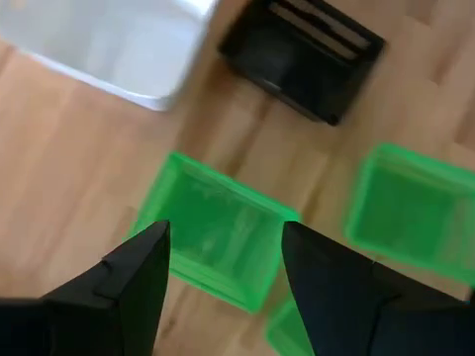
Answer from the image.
(1) How far from the tips of my gripper is the green basket near column 226, row 219?
Solution: roughly 10.9 inches
